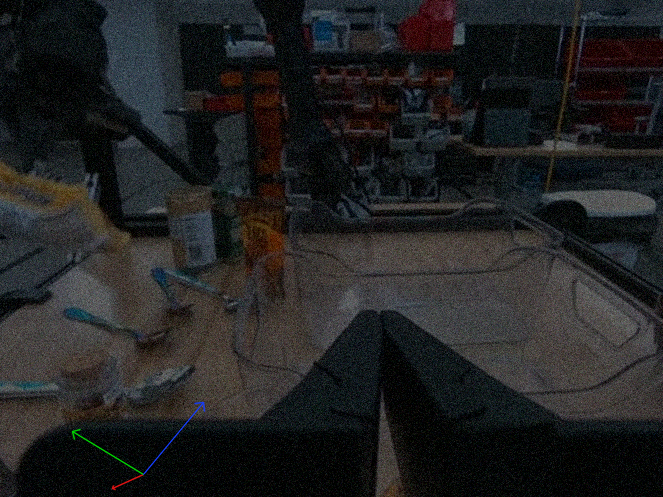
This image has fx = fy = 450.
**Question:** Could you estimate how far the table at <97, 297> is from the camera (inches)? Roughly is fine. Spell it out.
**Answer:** Twenty-one inches

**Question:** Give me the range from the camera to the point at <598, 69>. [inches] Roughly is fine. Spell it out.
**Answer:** One hundred forty-six inches

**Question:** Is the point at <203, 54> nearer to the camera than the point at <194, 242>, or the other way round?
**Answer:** The point at <194, 242>

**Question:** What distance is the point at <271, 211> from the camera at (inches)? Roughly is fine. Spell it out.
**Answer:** Twenty inches

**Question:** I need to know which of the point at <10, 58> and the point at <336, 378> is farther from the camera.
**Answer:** The point at <10, 58>

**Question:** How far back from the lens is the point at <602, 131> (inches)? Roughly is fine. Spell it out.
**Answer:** Ninety-seven inches

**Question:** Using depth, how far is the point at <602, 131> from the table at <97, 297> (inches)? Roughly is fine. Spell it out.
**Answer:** One hundred seven inches

